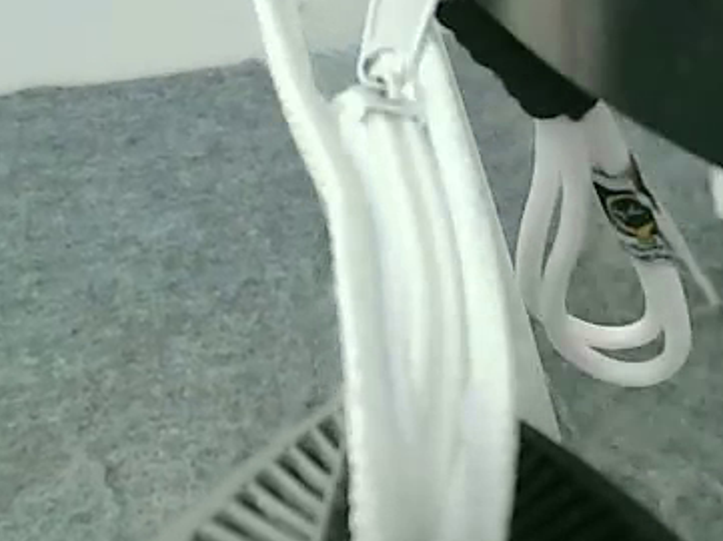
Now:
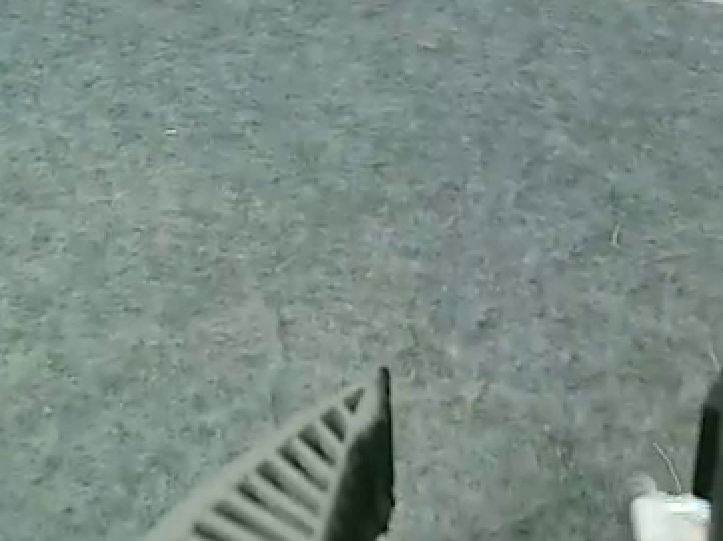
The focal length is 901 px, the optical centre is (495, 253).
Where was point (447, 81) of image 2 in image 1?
[225, 182]
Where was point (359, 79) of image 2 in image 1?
[136, 206]
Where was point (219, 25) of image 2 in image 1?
out of view
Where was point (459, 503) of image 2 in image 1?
out of view
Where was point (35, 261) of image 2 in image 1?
out of view
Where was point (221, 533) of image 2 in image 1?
on the gripper
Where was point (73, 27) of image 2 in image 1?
out of view
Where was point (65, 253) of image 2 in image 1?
out of view
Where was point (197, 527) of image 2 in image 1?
on the gripper
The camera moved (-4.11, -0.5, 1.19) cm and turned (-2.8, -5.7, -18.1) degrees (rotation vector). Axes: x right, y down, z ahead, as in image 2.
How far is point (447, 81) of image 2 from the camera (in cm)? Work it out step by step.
Match in image 1: (225, 182)
Lens distortion: small
Without the rotation = (225, 182) rotated by (2.8, 5.7, 18.1) degrees = (359, 75)
Shift in x = 359 - 447 = -88 px
Pixels from centre = 359 - 495 = -136 px
Depth = (focal length · move right - pixels from centre · move ahead) / shift = (901 · (-4.11) - (-136) · 1.19) / (-88) = (-3703.11 - (-161.84)) / (-88) = -3541.27 / (-88) = 40.2 cm
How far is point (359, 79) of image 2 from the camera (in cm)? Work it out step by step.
Match in image 1: (136, 206)
Lens distortion: small
Without the rotation = (136, 206) rotated by (2.8, 5.7, 18.1) degrees = (271, 72)
Shift in x = 271 - 359 = -88 px
Pixels from centre = 271 - 495 = -224 px
Depth = (focal length · move right - pixels from centre · move ahead) / shift = (901 · (-4.11) - (-224) · 1.19) / (-88) = (-3703.11 - (-266.56)) / (-88) = -3436.55 / (-88) = 39.1 cm
